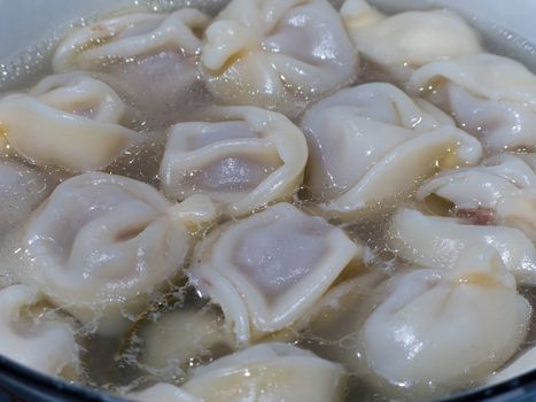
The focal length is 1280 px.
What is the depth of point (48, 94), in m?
0.303
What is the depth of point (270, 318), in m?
0.257
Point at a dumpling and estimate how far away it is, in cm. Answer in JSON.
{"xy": [108, 246], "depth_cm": 26.9}
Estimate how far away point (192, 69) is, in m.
0.322
